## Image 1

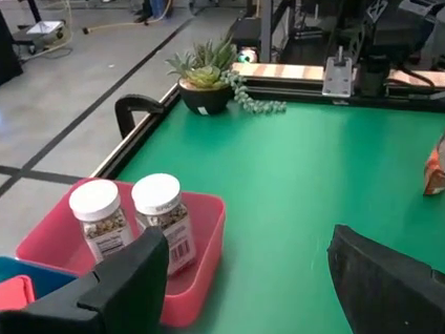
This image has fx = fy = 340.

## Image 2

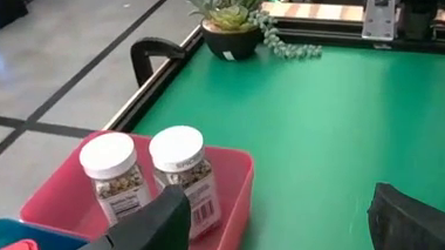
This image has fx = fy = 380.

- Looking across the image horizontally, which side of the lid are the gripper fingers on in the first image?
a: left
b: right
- b
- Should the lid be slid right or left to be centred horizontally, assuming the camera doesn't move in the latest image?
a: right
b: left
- a
